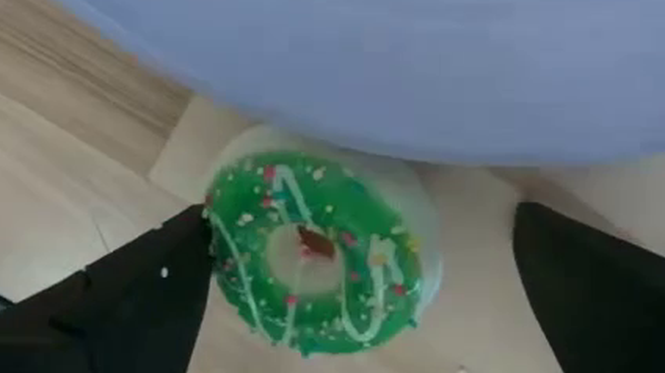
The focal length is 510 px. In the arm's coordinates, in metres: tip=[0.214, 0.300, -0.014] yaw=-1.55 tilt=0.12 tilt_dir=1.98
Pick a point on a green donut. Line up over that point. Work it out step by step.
Green donut: pixel (312, 254)
Where the gripper would land: (364, 223)
Offset right in the image ≈ -0.010 m
Offset up in the image ≈ 0.001 m
Image right, in the arm's axes = (cos(yaw), sin(yaw)) = (cos(-1.55), sin(-1.55)) = (0.021, -1.000)
Image up, in the arm's axes = (-sin(yaw), cos(yaw)) = (1.000, 0.021)
Move = offset right × image right + offset up × image up = -0.010 × (0.021, -1.000) + 0.001 × (1.000, 0.021) = (0.001, 0.010) m
Target = tip + move = (0.214, 0.300) + (0.001, 0.010) = (0.215, 0.310) m
Length of the move = √(0.001² + 0.010²) = 0.010 m
Lined up already (within 0.02 m)? 0.010 < 0.02, so yes
